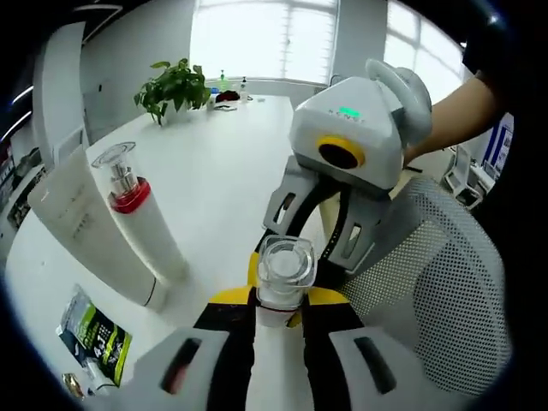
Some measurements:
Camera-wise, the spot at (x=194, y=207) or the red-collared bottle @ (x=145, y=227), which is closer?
The red-collared bottle @ (x=145, y=227)
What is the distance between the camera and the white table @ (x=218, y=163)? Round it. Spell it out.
Forty-two centimetres
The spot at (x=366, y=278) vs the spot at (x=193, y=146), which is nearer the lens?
The spot at (x=366, y=278)
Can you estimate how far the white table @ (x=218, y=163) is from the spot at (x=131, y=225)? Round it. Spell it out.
Thirty-two centimetres
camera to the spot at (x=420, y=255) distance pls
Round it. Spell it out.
Fourteen centimetres
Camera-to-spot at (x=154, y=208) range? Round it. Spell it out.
Fourteen centimetres
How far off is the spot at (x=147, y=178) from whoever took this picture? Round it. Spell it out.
Thirty-five centimetres
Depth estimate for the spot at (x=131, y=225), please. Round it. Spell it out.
Twelve centimetres
